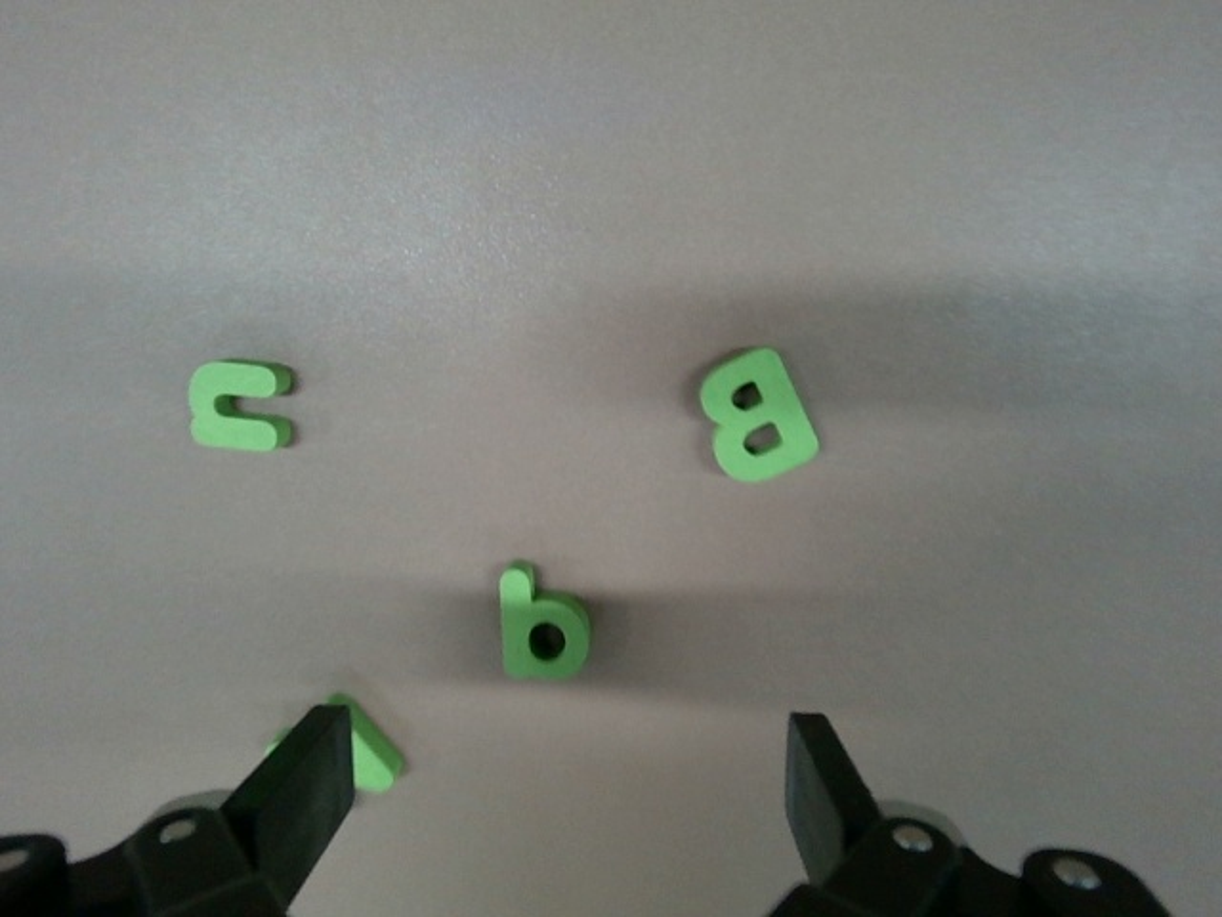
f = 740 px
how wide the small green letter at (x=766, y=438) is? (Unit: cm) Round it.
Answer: 2 cm
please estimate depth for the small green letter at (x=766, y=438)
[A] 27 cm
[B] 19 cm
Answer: B
